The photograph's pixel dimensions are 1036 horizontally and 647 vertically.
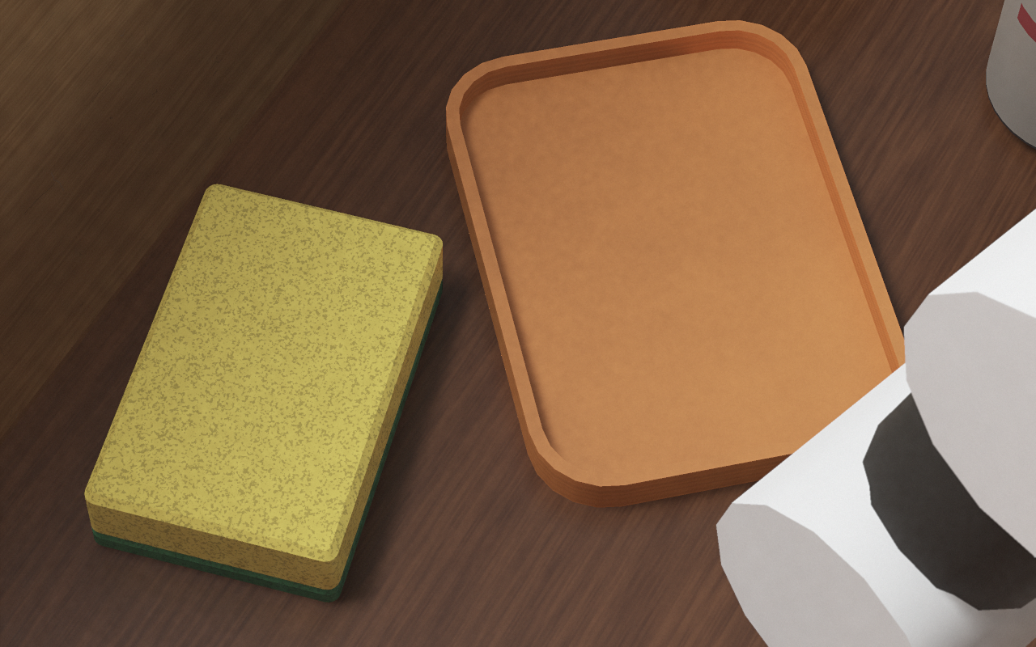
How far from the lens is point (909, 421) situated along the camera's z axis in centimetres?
48.9

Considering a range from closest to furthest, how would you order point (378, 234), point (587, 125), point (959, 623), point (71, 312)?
point (959, 623) → point (378, 234) → point (587, 125) → point (71, 312)

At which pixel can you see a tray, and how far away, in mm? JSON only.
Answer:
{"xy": [667, 258], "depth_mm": 758}

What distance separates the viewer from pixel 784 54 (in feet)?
2.58

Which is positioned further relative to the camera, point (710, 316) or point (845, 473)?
point (710, 316)

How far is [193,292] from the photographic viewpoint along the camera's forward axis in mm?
722

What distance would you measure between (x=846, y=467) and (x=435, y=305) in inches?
9.82

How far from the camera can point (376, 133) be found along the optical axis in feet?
2.57

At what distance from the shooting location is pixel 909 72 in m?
0.80

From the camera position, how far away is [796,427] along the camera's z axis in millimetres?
731

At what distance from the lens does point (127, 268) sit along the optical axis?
94.1cm

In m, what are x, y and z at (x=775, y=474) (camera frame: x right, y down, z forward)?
(0.049, 0.028, 0.524)

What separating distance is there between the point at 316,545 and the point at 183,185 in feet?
0.97

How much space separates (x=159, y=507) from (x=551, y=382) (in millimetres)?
113

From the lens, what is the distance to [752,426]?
2.396 feet

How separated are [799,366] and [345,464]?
128 mm

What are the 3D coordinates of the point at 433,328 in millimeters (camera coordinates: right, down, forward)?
(-23, 1, 748)

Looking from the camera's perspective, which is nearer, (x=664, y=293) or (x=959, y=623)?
(x=959, y=623)
